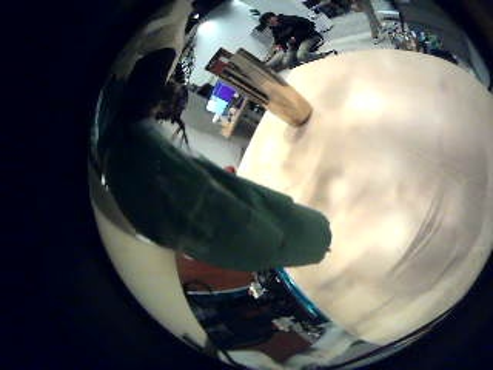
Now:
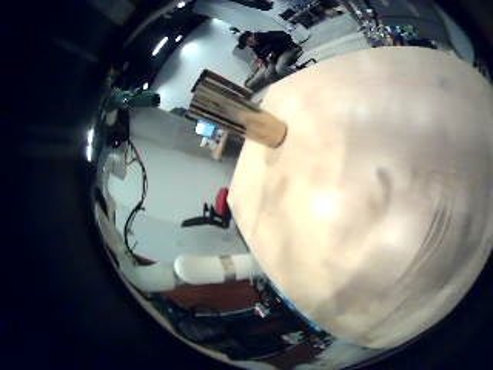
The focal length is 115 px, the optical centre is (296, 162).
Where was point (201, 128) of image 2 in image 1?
[212, 105]
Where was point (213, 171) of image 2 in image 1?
[223, 149]
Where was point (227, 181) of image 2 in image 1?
[233, 160]
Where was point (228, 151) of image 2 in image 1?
[239, 131]
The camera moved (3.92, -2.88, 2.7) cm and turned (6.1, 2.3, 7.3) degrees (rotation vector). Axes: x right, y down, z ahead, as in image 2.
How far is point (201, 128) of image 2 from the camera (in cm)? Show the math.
In image 1: (212, 105)
Lens distortion: too large to triangulate
Depth by eye ≈ 167.8 cm
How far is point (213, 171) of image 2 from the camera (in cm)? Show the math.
In image 1: (223, 149)
Lens distortion: too large to triangulate
Depth by eye ≈ 230.3 cm
